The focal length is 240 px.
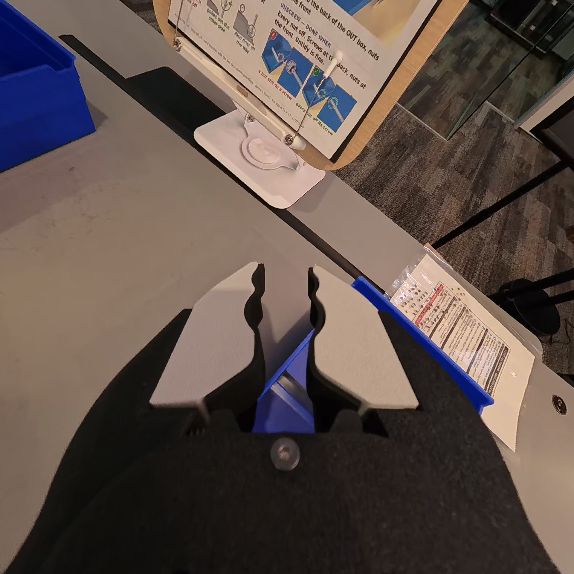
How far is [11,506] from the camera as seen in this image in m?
0.220

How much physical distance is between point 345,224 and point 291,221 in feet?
0.355

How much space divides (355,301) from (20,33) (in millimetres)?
572

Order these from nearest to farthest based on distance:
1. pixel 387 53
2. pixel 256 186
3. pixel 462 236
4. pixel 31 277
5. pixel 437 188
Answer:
pixel 387 53 → pixel 31 277 → pixel 256 186 → pixel 462 236 → pixel 437 188

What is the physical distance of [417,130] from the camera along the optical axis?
2.098 meters

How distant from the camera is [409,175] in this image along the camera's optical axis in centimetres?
181.4

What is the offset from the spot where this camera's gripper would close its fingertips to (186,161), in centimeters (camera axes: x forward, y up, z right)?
(27.3, 20.6, -17.4)

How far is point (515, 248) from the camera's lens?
1.812m

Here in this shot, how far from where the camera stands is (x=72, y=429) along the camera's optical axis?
0.251m

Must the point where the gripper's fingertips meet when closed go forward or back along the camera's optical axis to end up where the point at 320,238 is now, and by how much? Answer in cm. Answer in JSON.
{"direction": "forward", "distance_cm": 29.0}

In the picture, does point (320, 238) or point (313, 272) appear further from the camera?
point (320, 238)

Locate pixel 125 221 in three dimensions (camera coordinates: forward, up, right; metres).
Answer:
(0.348, 0.094, -0.233)

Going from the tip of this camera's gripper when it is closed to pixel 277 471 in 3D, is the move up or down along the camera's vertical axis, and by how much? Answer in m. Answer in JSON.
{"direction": "down", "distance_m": 0.046}

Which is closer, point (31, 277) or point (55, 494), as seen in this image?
point (55, 494)

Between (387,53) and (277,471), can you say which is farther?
(387,53)

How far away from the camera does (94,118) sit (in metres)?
0.398

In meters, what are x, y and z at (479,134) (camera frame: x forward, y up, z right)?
(2.387, 1.507, 1.907)

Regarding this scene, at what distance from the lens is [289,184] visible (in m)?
0.455

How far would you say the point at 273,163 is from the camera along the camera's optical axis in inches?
18.01

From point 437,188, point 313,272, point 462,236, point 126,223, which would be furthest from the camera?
point 437,188

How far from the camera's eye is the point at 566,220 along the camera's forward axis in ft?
7.172

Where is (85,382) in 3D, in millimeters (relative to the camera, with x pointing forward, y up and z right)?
(268, -107, -224)

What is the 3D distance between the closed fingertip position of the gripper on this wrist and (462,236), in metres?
2.020

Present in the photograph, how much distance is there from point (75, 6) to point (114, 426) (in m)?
0.828

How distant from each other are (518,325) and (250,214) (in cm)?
57.4

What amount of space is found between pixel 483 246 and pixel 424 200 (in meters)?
0.525

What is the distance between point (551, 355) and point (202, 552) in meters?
2.219
